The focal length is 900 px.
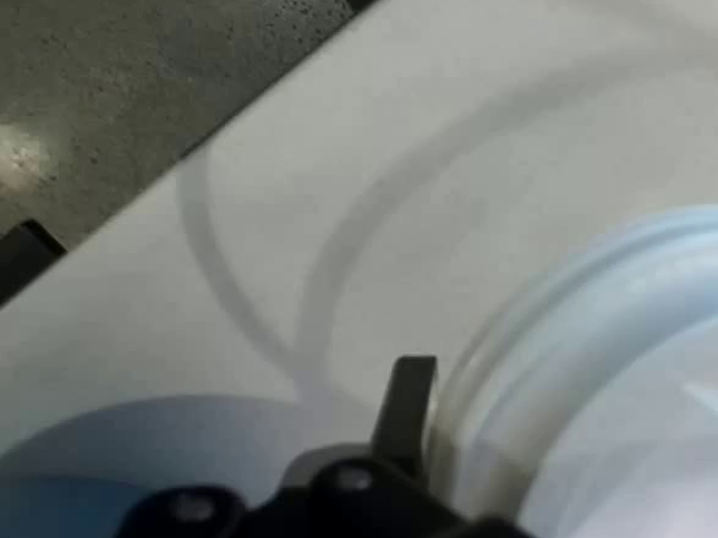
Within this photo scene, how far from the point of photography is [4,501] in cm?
19.6

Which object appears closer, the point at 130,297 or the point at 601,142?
the point at 601,142

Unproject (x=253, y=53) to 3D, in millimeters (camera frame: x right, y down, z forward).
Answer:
(-120, -254, 1094)

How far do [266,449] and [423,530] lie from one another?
0.12 m

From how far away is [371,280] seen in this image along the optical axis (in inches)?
7.93

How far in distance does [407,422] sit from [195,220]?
9.0 cm

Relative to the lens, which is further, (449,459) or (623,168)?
(623,168)

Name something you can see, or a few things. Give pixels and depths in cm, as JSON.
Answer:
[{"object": "round white lid", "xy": [686, 353], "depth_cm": 12.2}]

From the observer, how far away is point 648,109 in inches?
6.99

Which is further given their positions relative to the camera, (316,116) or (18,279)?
(18,279)

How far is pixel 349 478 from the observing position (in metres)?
0.12

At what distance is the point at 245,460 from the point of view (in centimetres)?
22.1

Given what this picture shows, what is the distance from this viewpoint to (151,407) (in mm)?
221

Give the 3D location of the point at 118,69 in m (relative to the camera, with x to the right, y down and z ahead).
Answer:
(-0.278, -0.237, 1.127)

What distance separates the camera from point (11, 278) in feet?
1.15

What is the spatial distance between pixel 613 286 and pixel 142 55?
1.06 meters

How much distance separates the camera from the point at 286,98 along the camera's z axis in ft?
0.63

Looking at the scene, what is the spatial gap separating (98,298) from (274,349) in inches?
1.58
